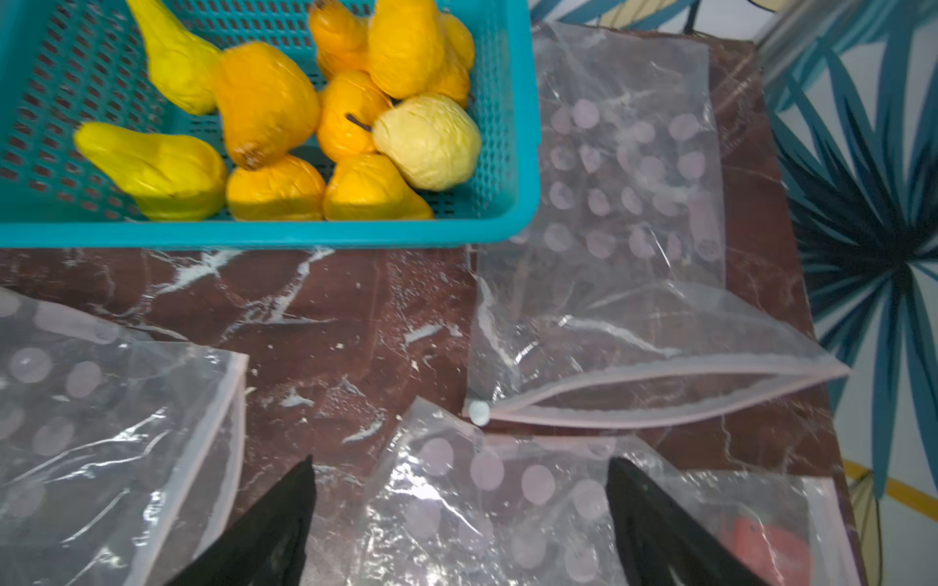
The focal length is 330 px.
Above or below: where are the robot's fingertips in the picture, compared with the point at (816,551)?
above
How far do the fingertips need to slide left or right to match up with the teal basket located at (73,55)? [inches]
11.8in left
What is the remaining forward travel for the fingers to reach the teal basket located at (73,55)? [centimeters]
around 23.3cm
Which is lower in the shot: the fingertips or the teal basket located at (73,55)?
the fingertips
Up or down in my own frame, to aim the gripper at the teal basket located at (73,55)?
up
